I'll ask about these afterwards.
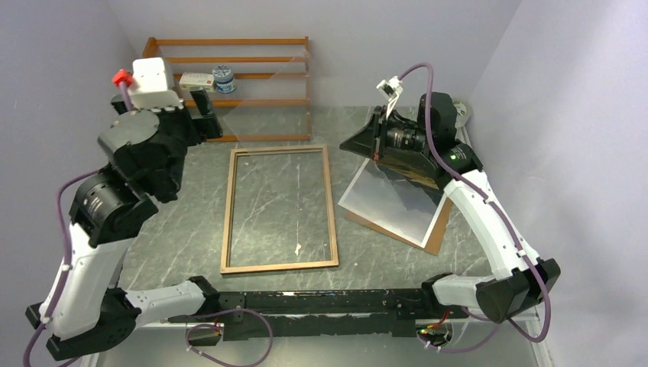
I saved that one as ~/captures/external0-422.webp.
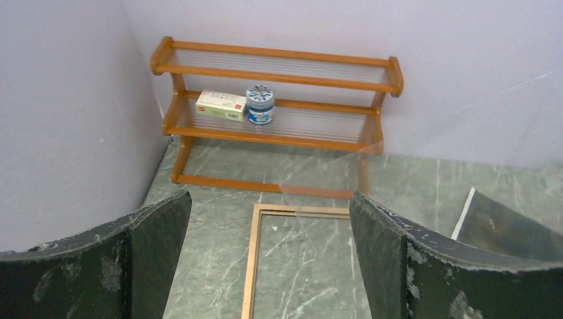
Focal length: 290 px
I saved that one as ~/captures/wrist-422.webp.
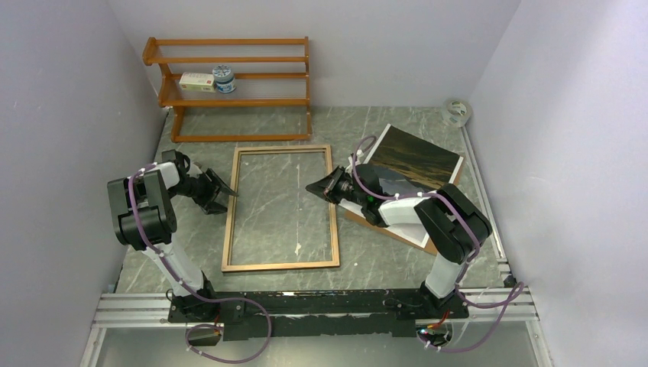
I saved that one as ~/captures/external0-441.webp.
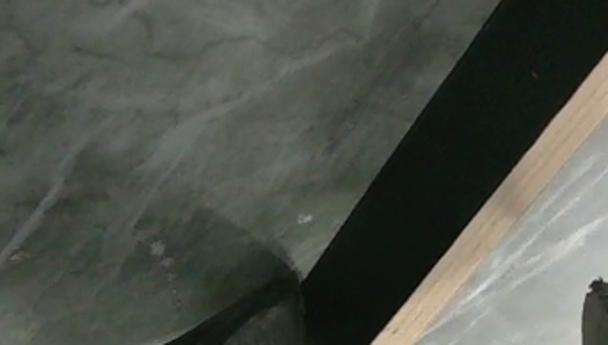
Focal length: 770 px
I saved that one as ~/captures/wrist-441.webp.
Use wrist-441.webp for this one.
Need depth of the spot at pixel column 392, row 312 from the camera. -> 5.5 inches
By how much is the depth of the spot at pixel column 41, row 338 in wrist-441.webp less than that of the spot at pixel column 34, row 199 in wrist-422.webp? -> 11.3 inches
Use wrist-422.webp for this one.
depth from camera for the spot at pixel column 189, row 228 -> 26.3 inches
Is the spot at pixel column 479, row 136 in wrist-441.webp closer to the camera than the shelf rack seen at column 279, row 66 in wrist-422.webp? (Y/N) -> Y
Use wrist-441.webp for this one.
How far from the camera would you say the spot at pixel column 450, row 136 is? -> 5.1 inches
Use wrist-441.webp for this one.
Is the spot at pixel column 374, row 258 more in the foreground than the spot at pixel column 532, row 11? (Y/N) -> N
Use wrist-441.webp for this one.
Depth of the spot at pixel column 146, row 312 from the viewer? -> 5.4 inches
